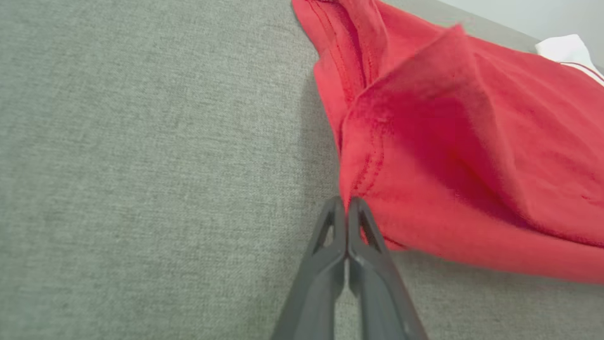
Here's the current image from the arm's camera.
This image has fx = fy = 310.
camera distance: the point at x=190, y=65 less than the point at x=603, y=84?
Yes.
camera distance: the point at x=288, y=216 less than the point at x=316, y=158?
Yes.
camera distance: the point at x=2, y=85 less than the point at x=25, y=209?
No.
